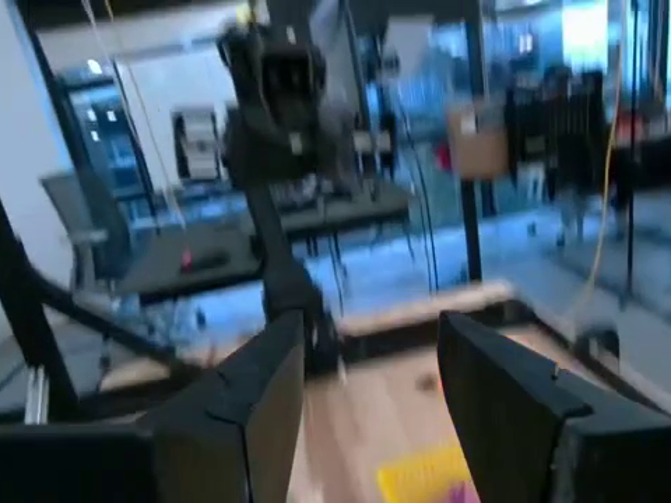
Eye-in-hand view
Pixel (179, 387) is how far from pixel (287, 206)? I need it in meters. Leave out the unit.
0.61
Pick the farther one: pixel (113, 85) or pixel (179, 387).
pixel (113, 85)
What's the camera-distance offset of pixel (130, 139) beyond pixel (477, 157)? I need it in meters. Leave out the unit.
1.04
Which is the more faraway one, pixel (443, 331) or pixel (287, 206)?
pixel (287, 206)
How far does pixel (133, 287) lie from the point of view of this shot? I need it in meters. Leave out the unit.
1.07
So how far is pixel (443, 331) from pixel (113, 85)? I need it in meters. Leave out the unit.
3.71
